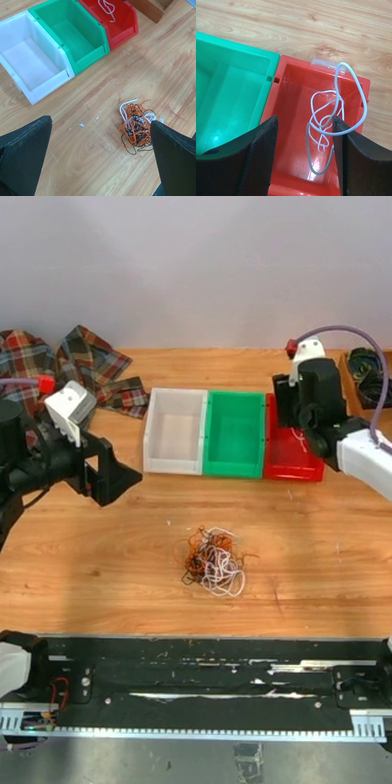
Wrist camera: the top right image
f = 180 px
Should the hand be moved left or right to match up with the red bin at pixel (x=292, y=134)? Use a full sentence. Relative to the gripper, the red bin at pixel (x=292, y=134) is on the left.
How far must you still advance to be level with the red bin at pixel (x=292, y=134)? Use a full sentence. Only counting the approach direction, the red bin at pixel (x=292, y=134) is forward of the fingertip plane by 2.0 inches.
